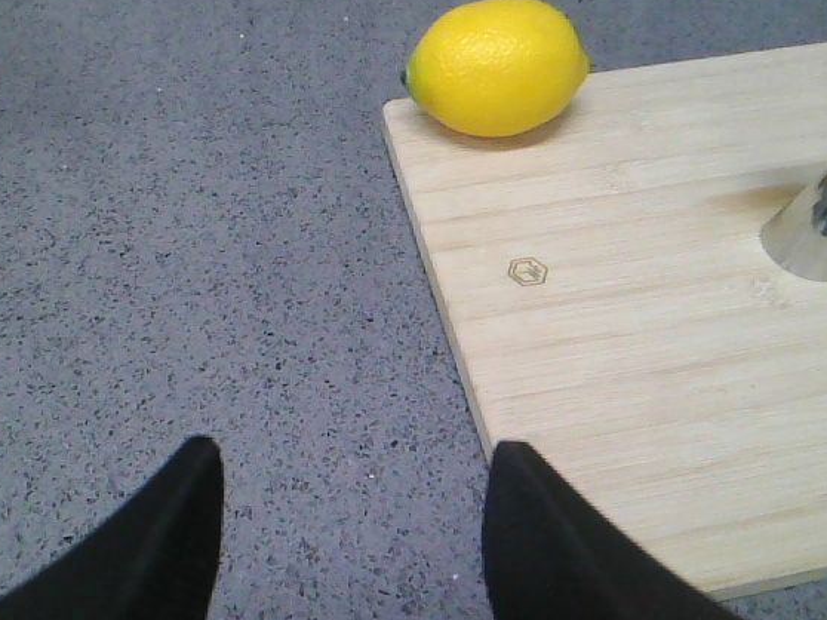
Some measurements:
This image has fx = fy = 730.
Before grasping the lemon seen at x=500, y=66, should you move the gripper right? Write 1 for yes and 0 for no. 1
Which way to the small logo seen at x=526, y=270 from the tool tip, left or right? right
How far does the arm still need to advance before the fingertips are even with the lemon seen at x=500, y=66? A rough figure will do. roughly 25 centimeters
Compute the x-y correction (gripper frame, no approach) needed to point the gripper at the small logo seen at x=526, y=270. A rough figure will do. 8 centimeters right, then 4 centimeters down
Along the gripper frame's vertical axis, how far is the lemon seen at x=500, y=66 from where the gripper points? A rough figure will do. 5 centimeters up
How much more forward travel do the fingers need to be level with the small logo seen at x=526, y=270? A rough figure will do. roughly 20 centimeters
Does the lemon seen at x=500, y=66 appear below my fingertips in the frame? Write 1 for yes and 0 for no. 0
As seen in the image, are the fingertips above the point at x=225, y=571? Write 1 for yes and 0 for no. 1
